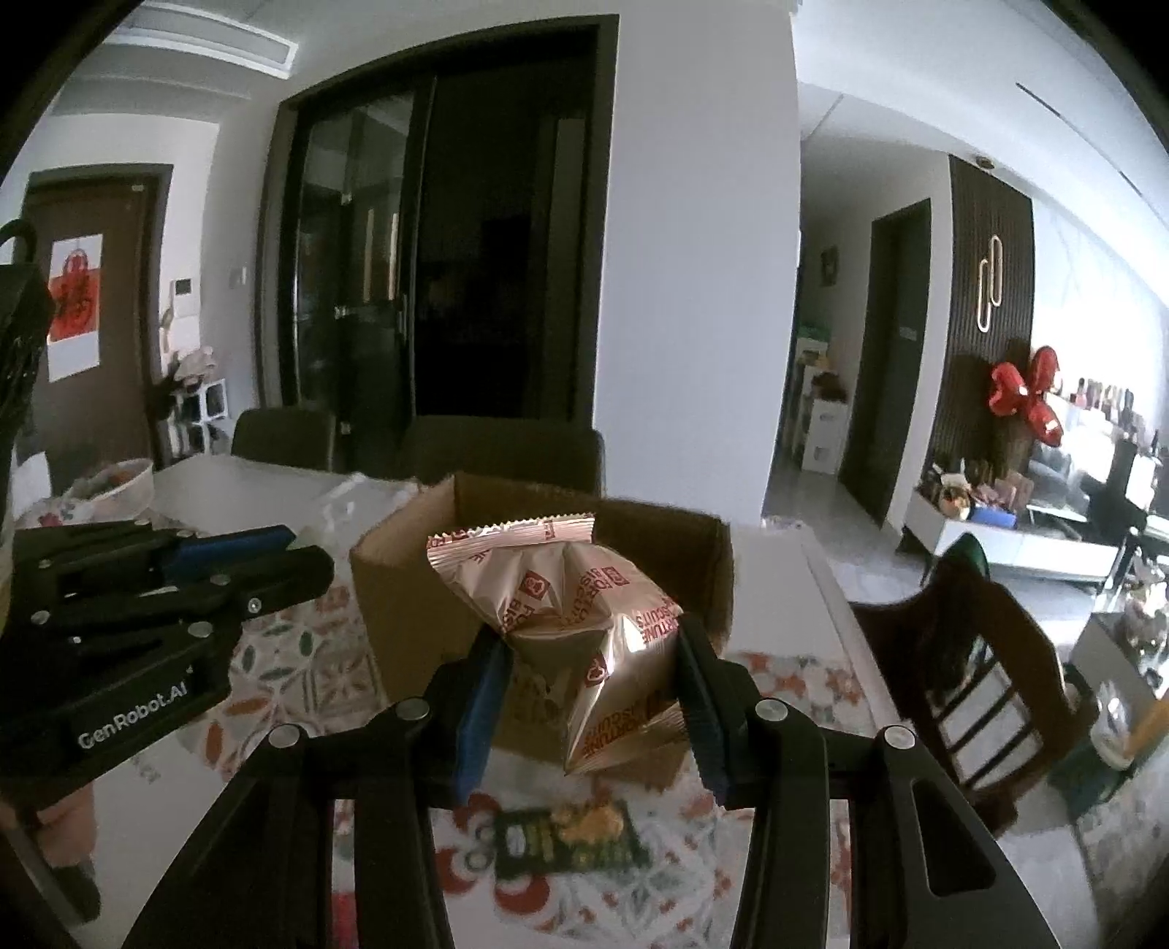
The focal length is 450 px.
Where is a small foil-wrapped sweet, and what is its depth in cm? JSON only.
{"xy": [594, 627], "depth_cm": 9.4}
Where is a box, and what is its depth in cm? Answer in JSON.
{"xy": [420, 627], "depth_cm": 25.3}
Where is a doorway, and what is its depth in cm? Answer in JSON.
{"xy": [899, 258], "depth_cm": 218.0}
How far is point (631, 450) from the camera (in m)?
1.440
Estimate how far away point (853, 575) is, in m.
1.897
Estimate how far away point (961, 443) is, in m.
1.813
